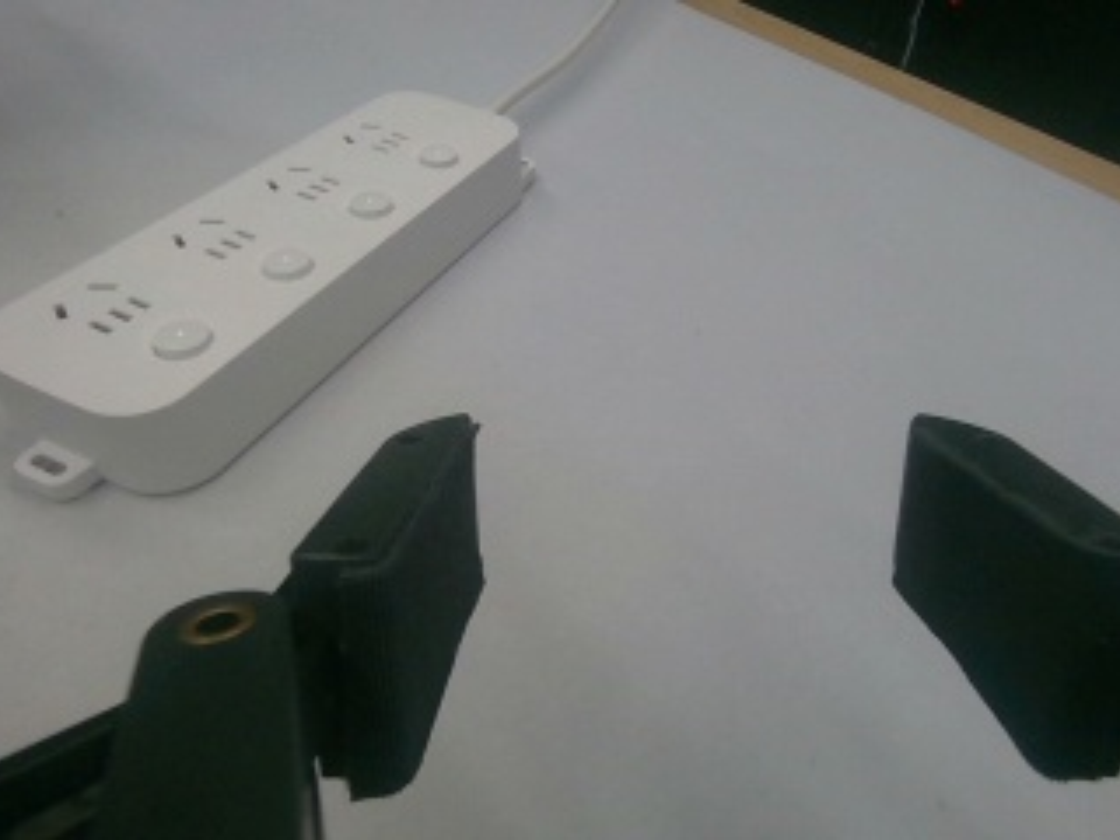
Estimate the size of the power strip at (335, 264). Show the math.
Real size ≈ 20.0 cm
Opposite edges: (30, 436), (521, 160)
Size in the image = sqrt((521 - 30)^2 + (436 - 160)^2) = 563 px
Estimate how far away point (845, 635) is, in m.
0.200
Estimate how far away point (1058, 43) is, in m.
1.706
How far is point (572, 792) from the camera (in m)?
0.166
